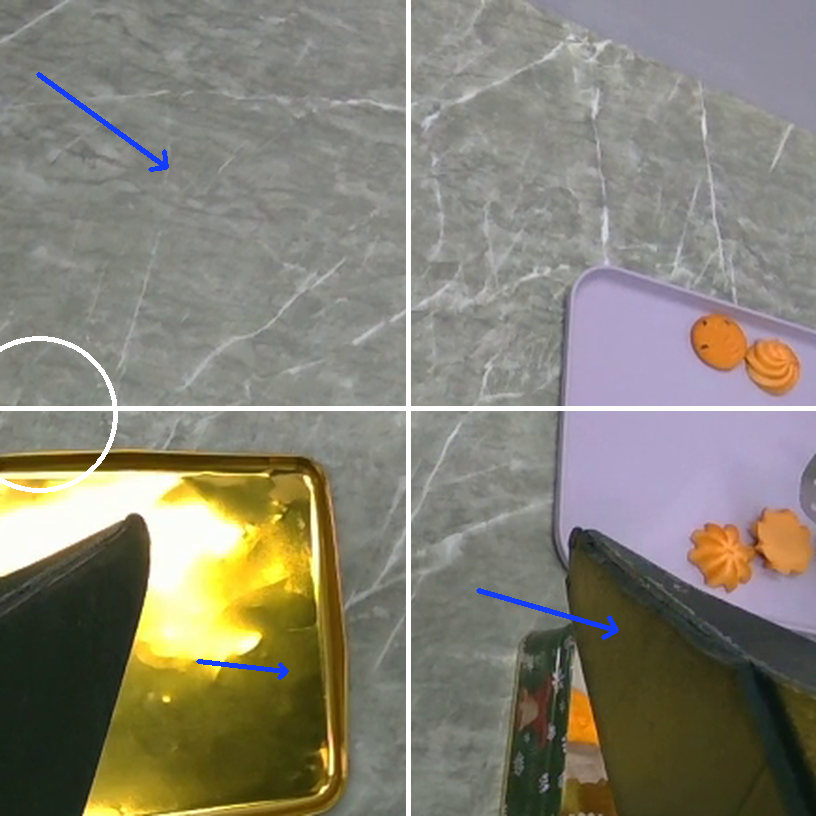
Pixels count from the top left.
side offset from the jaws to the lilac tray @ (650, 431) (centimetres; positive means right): 17.4
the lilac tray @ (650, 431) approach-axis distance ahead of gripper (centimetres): 23.2
